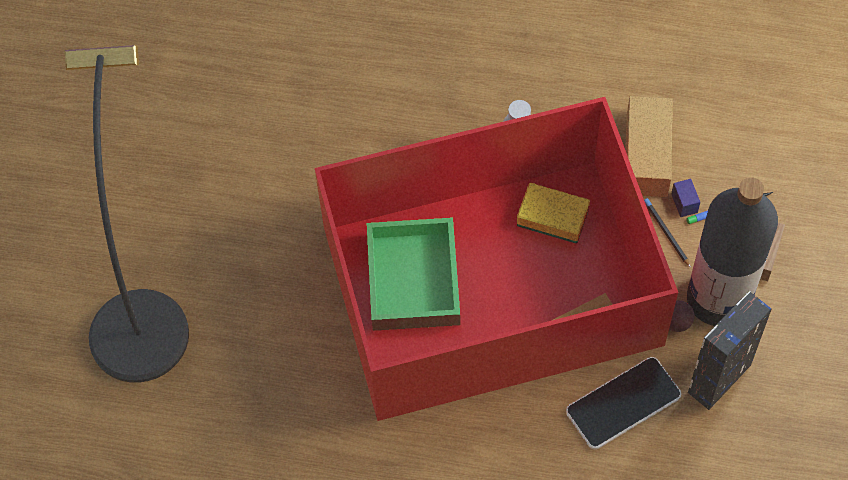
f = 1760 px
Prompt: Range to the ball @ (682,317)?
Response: 2.35m

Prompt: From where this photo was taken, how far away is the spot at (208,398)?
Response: 2.36m

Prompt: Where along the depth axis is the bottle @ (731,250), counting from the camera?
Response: 2.19m

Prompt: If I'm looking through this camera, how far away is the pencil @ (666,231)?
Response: 2.45m

